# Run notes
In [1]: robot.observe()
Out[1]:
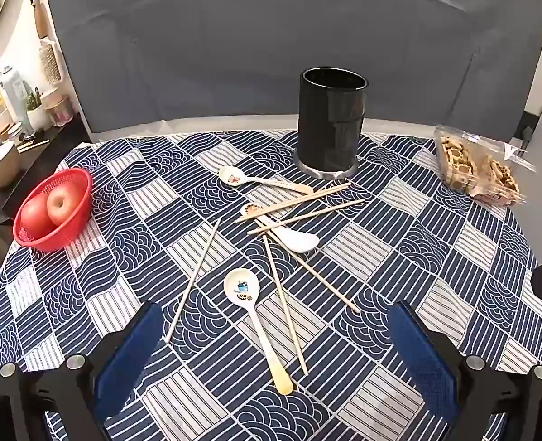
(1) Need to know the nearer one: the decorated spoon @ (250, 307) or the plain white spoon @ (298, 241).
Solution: the decorated spoon
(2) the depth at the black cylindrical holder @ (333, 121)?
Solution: approx. 37.8 cm
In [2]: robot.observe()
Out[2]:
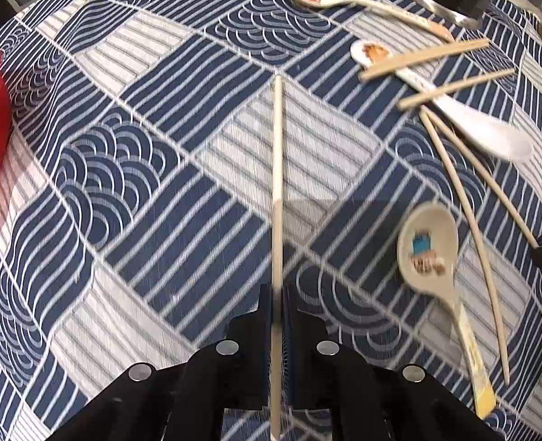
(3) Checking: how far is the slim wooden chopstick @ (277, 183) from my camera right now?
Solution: approx. 13.7 cm
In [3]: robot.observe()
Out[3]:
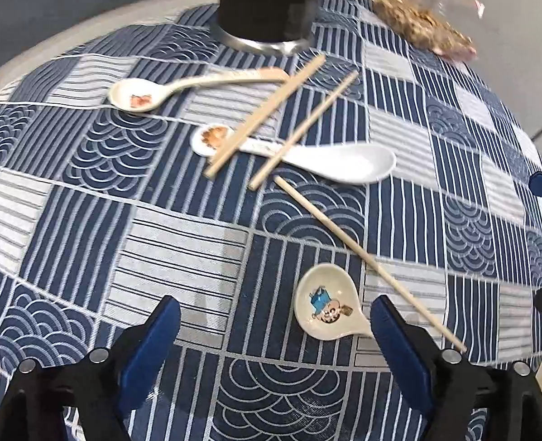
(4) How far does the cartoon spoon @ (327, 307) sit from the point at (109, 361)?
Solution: approx. 12.1 cm
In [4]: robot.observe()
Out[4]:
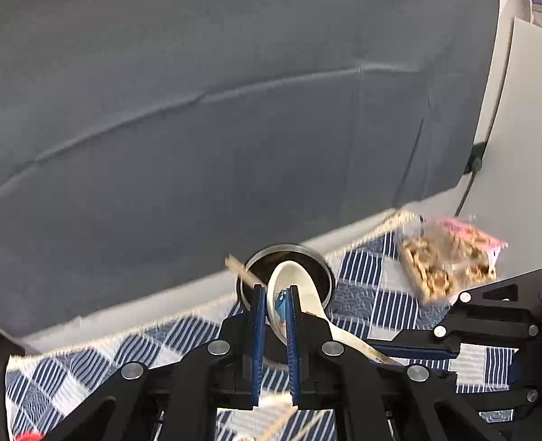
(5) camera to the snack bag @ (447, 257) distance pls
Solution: approx. 43.0 cm
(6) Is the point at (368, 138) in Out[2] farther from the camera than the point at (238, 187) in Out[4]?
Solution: no
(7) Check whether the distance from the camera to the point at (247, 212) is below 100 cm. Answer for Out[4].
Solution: yes
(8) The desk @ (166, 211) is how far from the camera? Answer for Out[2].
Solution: approx. 13.4 cm
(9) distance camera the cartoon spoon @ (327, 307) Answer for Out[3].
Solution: approx. 15.4 cm
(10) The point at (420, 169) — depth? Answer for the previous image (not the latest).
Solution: approx. 21.6 cm
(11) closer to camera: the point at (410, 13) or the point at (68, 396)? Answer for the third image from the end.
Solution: the point at (68, 396)
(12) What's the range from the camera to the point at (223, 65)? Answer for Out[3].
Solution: approx. 22.5 cm
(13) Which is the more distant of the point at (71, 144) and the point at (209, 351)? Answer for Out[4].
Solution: the point at (71, 144)
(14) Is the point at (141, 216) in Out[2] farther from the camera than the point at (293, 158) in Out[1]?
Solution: no
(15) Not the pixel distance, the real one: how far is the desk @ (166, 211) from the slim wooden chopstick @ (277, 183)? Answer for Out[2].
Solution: approx. 5.7 cm
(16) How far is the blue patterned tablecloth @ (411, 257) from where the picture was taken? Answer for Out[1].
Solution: approx. 35.0 cm
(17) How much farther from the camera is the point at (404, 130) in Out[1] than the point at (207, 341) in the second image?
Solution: 44.9 cm
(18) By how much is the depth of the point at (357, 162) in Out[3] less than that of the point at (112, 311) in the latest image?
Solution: 26.1 cm
